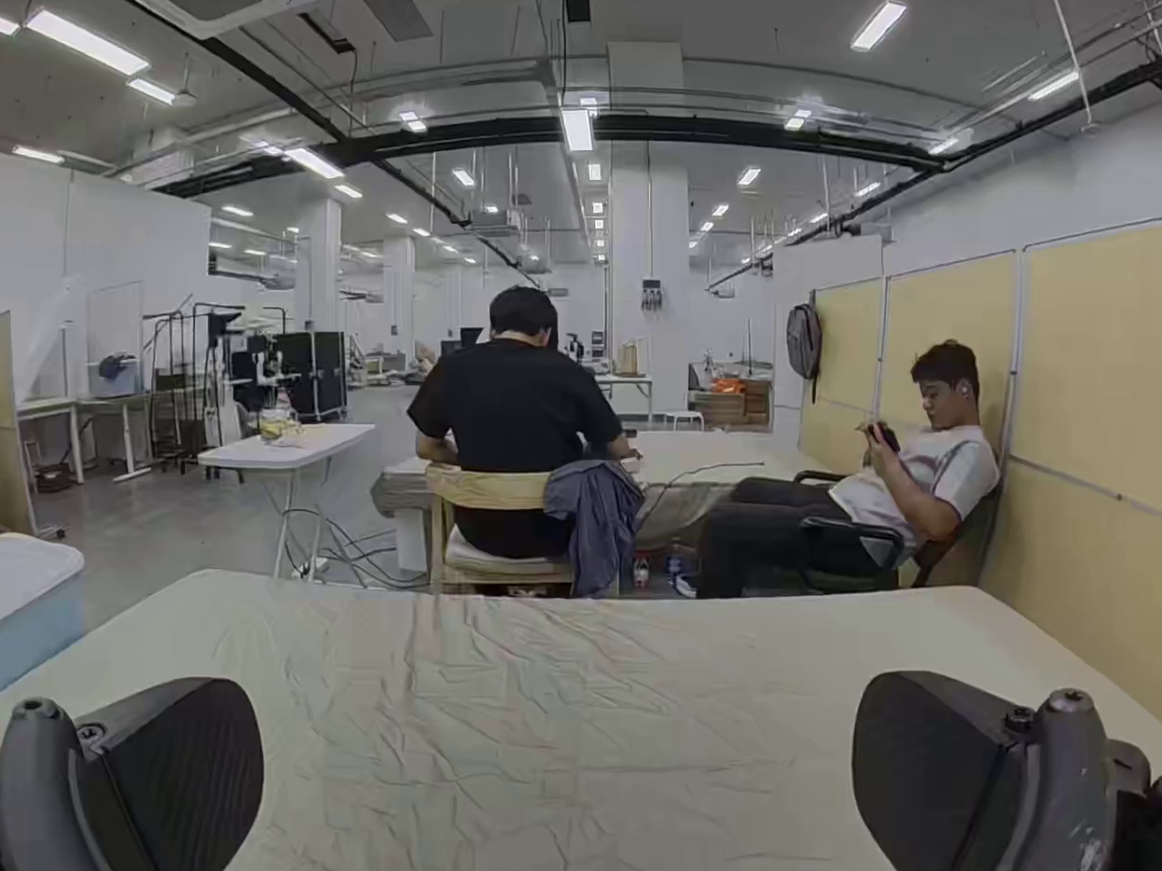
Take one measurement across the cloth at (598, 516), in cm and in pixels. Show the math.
Physical size ≈ 34.0 cm
Edges: (580, 460), (620, 580)
Size in pixels = √((620 - 580)² + (580 - 460)²) = 126 px
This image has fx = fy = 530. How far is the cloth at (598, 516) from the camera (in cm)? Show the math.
Distance from the camera = focal length · physical size / size in pixels = 530 · 34.0 / 126 = 143.0 cm
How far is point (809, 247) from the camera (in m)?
3.32
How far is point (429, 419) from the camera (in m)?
1.44
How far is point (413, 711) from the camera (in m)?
0.72
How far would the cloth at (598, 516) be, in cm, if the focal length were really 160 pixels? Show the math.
Distance from the camera = focal length · physical size / size in pixels = 160 · 34.0 / 126 = 43.2 cm
